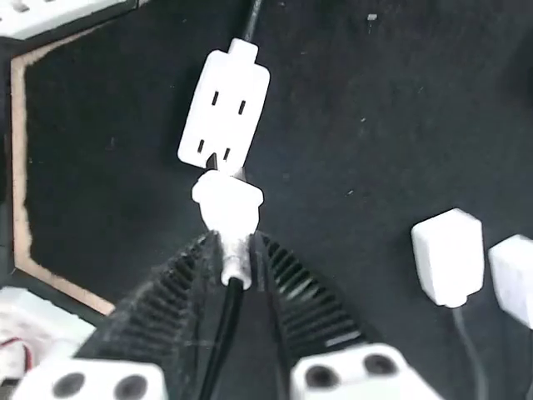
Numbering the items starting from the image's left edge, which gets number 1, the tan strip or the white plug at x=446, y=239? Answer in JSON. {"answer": "the tan strip"}
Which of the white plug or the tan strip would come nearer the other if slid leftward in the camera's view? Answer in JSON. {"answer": "the white plug"}
